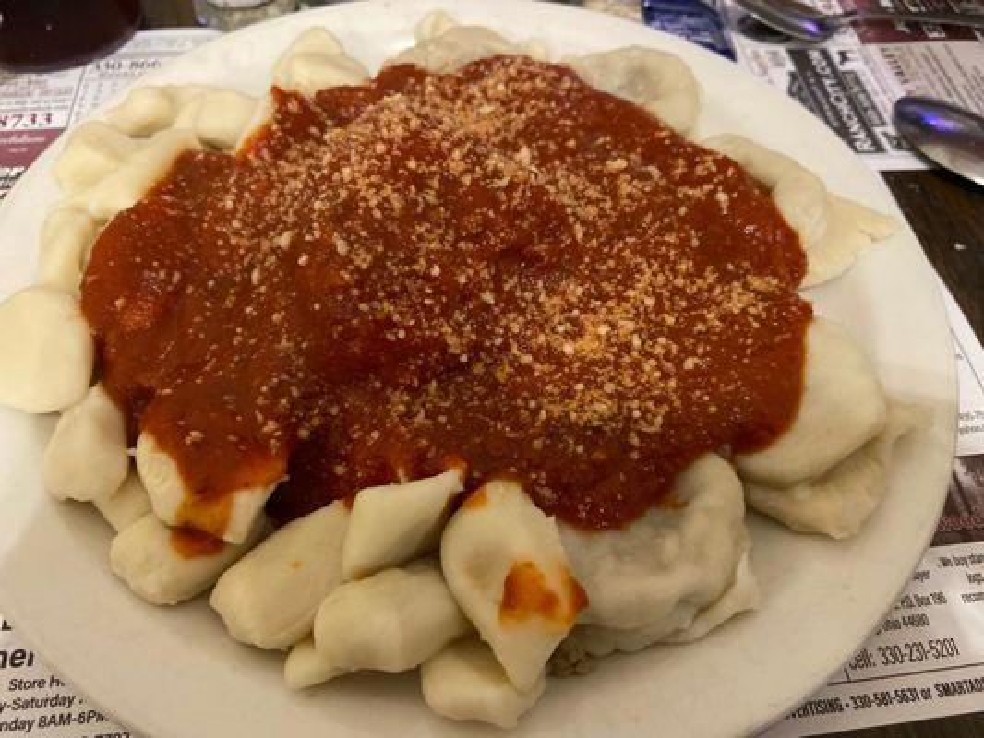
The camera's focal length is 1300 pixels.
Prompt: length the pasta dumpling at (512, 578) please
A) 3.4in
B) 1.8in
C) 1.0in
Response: B

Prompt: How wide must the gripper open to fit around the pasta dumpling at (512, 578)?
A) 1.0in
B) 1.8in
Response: A

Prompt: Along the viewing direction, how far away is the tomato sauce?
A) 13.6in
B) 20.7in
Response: A

